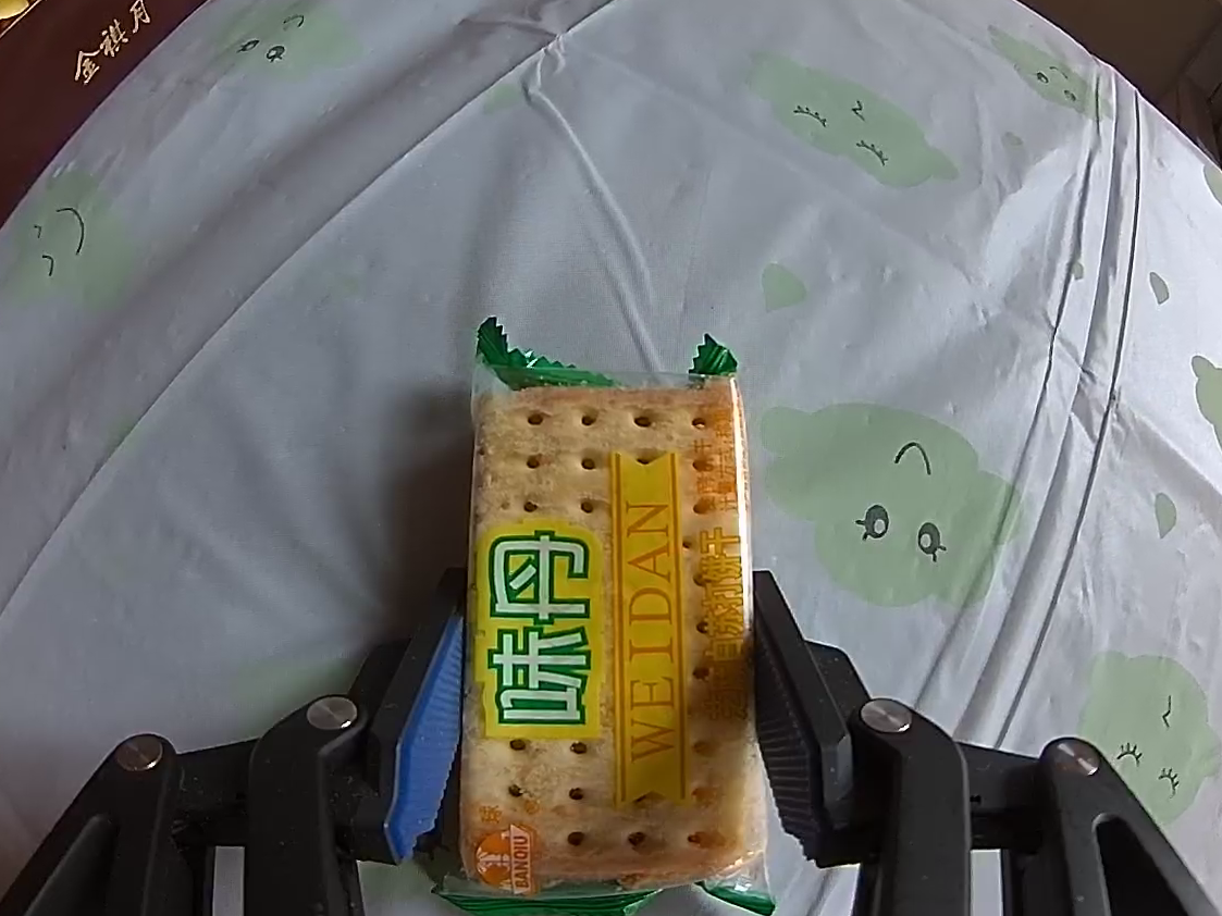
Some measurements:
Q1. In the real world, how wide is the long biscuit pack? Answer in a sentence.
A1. A grasp on the long biscuit pack requires a jaw opening of about 0.044 m.

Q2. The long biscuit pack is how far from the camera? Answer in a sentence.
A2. The camera is separated from the long biscuit pack by 0.090 m.

